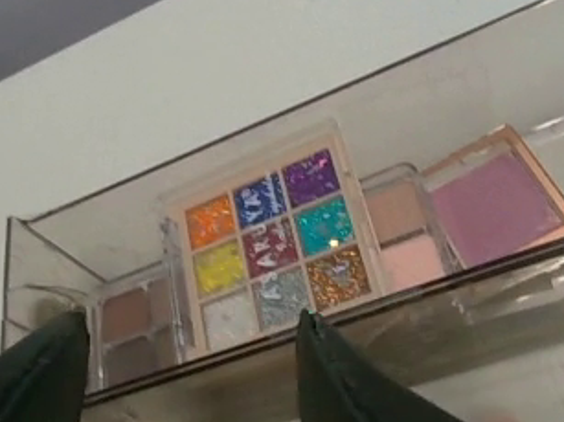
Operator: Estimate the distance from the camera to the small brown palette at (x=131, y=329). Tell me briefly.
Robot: Approximately 25.7 centimetres.
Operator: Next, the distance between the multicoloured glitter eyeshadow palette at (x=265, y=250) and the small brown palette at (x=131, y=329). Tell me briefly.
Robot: approx 6.2 centimetres
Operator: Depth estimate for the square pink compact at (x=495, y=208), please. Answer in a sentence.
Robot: I'd estimate 23.3 centimetres.
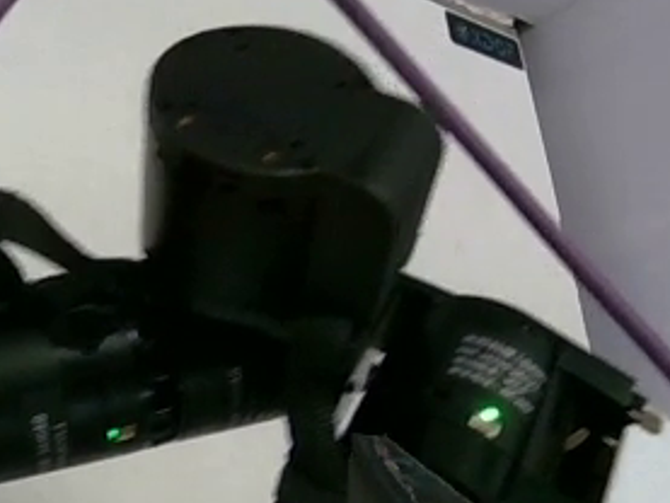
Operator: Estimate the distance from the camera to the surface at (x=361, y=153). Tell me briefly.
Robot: Approximately 22.0 centimetres.
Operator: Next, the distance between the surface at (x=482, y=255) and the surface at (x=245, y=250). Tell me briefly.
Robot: approx 61.1 centimetres
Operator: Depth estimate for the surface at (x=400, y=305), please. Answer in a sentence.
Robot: I'd estimate 29.1 centimetres.
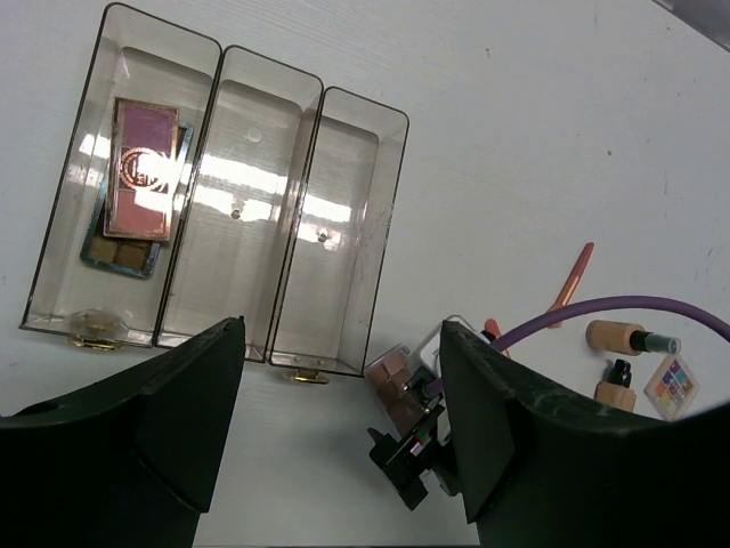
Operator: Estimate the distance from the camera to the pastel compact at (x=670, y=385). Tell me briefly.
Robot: Approximately 59.5 centimetres.
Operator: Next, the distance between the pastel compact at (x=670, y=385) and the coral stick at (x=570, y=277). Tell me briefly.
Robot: approx 23.1 centimetres
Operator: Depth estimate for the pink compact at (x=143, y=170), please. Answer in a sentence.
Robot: I'd estimate 33.8 centimetres.
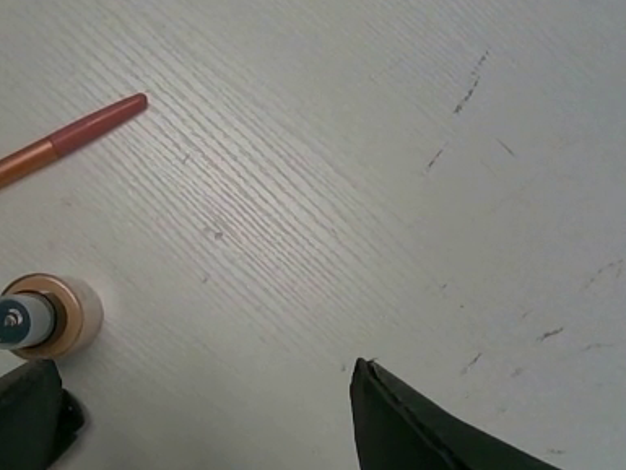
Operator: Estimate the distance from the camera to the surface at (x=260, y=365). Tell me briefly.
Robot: Approximately 31.1 centimetres.
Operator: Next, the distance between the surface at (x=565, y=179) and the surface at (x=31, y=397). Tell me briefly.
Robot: approx 29.9 centimetres
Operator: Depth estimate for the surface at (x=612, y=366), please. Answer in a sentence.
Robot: I'd estimate 34.3 centimetres.
